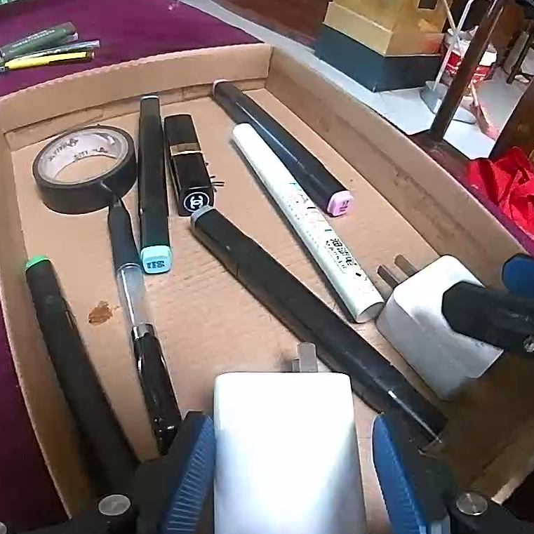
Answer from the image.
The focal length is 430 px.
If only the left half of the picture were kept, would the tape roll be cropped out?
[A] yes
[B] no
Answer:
[B] no
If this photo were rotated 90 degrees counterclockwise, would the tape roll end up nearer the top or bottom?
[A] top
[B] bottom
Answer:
[B] bottom
